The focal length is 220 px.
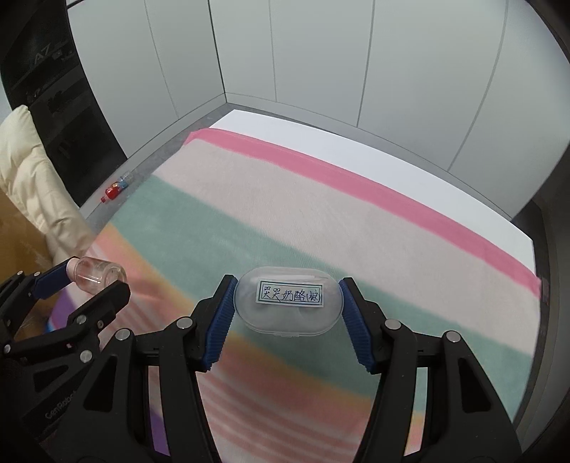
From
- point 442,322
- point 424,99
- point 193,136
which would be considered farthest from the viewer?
point 424,99

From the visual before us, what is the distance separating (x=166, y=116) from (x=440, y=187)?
1271 millimetres

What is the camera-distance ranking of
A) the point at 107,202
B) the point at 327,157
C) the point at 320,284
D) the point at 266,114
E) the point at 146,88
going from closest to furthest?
the point at 320,284, the point at 327,157, the point at 146,88, the point at 107,202, the point at 266,114

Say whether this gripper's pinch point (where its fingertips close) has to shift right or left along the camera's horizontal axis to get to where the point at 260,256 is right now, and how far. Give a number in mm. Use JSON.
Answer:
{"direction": "left", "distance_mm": 22}

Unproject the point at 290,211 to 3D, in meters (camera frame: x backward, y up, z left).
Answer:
(-0.205, 0.012, -0.005)

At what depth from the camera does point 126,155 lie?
892 mm

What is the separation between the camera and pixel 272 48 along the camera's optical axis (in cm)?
80.1

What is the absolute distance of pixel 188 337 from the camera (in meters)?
0.07

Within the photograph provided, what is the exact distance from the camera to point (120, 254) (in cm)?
18.3

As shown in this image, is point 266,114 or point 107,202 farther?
point 266,114

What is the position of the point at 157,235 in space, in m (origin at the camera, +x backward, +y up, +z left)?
(-0.195, -0.011, 0.129)

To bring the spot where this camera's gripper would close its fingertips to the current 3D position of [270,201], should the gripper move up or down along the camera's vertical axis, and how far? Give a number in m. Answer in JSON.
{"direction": "up", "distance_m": 0.059}

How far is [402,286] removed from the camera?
0.522ft

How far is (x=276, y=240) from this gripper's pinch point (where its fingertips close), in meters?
0.06

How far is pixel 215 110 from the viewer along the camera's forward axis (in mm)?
1220

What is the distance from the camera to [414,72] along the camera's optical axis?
1.799ft

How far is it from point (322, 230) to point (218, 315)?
0.13 meters

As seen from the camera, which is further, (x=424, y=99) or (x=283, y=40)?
(x=283, y=40)

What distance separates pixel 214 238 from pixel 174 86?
1.18 metres

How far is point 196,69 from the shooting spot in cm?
94.7

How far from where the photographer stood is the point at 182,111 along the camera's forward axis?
1048mm

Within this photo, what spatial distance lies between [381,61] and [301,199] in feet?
2.57

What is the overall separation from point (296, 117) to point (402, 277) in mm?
1105

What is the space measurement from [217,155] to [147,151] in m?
1.06

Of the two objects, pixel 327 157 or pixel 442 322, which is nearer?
pixel 442 322

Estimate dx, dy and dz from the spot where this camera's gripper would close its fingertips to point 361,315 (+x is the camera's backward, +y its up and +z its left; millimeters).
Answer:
(47, -1, -31)

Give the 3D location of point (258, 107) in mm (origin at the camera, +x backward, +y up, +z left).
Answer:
(-1173, 695, 164)
